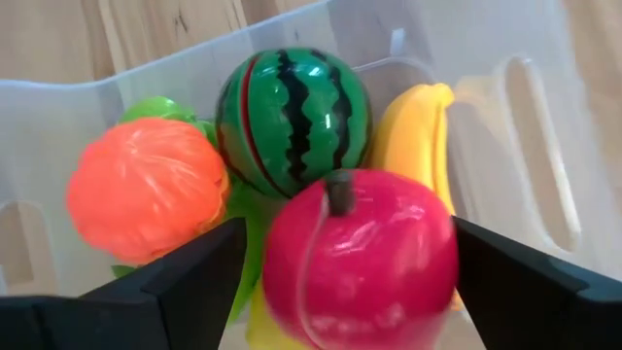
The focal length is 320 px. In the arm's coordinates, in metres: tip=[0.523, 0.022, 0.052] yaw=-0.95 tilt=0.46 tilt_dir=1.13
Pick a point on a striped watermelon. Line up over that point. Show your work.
Striped watermelon: at (291, 116)
Spot straight below the gripper: (344, 229)
Gap right in the picture: about -0.014 m
Gap up in the picture: about 0.036 m
Picture right, in the arm's axes = (cos(yaw), sin(yaw)) = (cos(-0.95), sin(-0.95)) = (0.582, -0.813)
Picture up, in the arm's axes = (-sin(yaw), cos(yaw)) = (0.813, 0.582)
Move = gap right * picture right + gap up * picture up = -0.014 * (0.582, -0.813) + 0.036 * (0.813, 0.582) = (0.021, 0.032) m
New position = tip + move = (0.523, 0.022) + (0.021, 0.032) = (0.544, 0.054) m
Distance to move = sqrt(0.021^2 + 0.032^2) = 0.038 m
Lined up before the move (within 0.02 m)? 0.038 >= 0.02, so no
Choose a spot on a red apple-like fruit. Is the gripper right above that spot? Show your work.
Red apple-like fruit: at (360, 258)
Spot straight below the gripper: (344, 229)
Gap right in the picture: about 0.008 m
Gap up in the picture: about -0.003 m
Picture right, in the arm's axes = (cos(yaw), sin(yaw)) = (cos(-0.95), sin(-0.95)) = (0.582, -0.813)
Picture up, in the arm's axes = (-sin(yaw), cos(yaw)) = (0.813, 0.582)
Move = gap right * picture right + gap up * picture up = 0.008 * (0.582, -0.813) + (-0.003) * (0.813, 0.582) = (0.002, -0.008) m
New position = tip + move = (0.523, 0.022) + (0.002, -0.008) = (0.525, 0.014) m
Distance to move = sqrt(0.002^2 + (-0.008)^2) = 0.008 m
Lined up (within 0.02 m)? 0.008 < 0.02, so yes
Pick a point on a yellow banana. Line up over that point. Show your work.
Yellow banana: at (418, 126)
Spot straight below the gripper: (344, 229)
Gap right in the picture: about 0.025 m
Gap up in the picture: about 0.035 m
Picture right, in the arm's axes = (cos(yaw), sin(yaw)) = (cos(-0.95), sin(-0.95)) = (0.582, -0.813)
Picture up, in the arm's axes = (-sin(yaw), cos(yaw)) = (0.813, 0.582)
Move = gap right * picture right + gap up * picture up = 0.025 * (0.582, -0.813) + 0.035 * (0.813, 0.582) = (0.043, 0.000) m
New position = tip + move = (0.523, 0.022) + (0.043, 0.000) = (0.566, 0.022) m
Distance to move = sqrt(0.043^2 + 0.000^2) = 0.043 m
Lined up before the move (within 0.02 m)? 0.043 >= 0.02, so no
